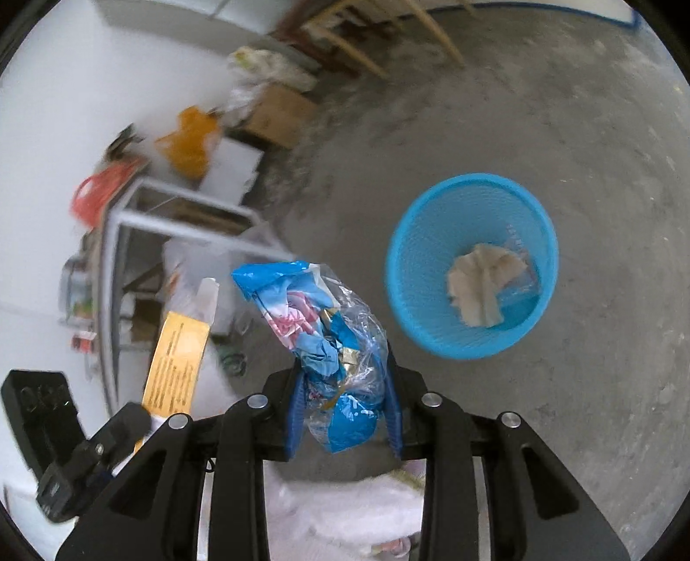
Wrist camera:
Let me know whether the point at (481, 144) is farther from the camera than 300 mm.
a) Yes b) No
a) Yes

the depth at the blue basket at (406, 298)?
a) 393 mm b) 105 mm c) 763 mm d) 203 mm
a) 393 mm

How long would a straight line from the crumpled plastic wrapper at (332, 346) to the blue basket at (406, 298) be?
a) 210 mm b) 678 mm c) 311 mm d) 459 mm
c) 311 mm

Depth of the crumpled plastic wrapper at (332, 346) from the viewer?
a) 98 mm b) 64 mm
a) 98 mm

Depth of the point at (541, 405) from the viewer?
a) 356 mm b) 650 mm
a) 356 mm

